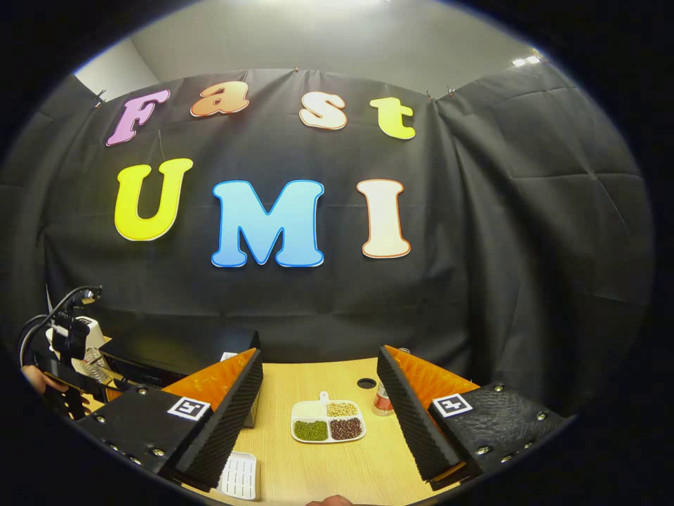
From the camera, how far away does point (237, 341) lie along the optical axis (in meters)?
0.42

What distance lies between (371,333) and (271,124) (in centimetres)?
81.9

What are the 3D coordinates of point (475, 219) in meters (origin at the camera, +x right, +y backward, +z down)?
(0.496, -0.686, -0.135)

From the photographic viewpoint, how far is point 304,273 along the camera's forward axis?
2.031 feet

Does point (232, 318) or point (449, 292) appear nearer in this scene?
point (232, 318)

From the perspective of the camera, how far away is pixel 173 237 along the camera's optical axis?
1.737 ft

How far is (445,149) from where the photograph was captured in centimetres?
74.0

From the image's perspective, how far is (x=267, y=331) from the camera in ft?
1.93

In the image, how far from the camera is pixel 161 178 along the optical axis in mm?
506

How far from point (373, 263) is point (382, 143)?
0.47 metres

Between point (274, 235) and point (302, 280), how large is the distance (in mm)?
161

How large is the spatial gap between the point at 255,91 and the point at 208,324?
0.89 m

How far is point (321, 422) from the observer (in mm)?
337

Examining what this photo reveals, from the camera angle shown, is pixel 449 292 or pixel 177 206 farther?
pixel 449 292

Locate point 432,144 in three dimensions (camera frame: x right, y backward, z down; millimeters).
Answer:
(391, -744, -487)

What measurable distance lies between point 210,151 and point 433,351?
1.07 m

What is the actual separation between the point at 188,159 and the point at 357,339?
82.8 cm

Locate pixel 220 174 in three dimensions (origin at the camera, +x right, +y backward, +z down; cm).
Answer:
(-33.4, -56.1, -26.5)

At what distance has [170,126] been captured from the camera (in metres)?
0.50

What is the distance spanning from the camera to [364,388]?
0.48 metres
